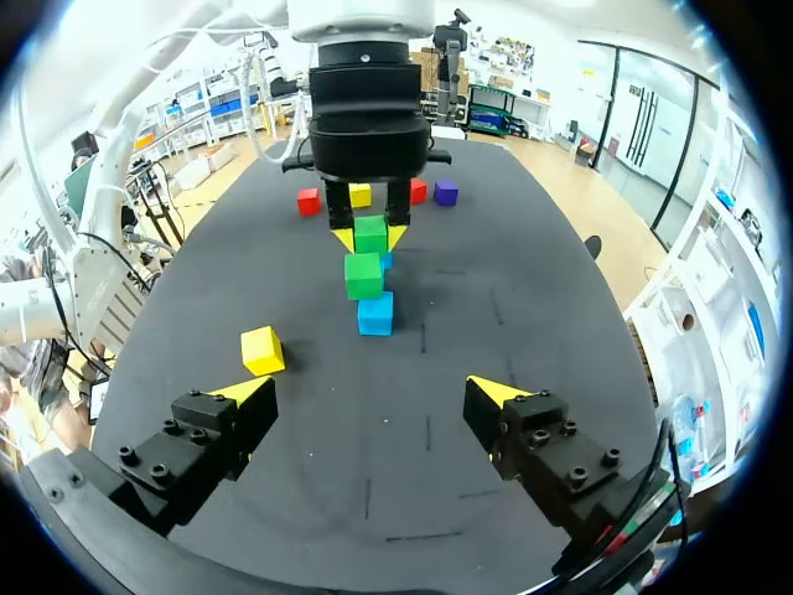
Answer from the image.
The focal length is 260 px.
- Does the blue cube near column 376, row 312 measure wider than 40 millimetres across? (yes/no)
- no
- How far back from the lens is the blue cube near column 376, row 312? No need to be exact. Answer in a sentence.
- The depth is 225 millimetres.
- Tell me how wide the green cube near column 362, row 267 is. No need to be exact. Tell me briefly.
- About 30 millimetres, judging by the image.
- How far away does the yellow cube near column 263, row 353 sit from the point where this was shot? No need to be exact. Answer in a sentence.
- It's 197 millimetres away.
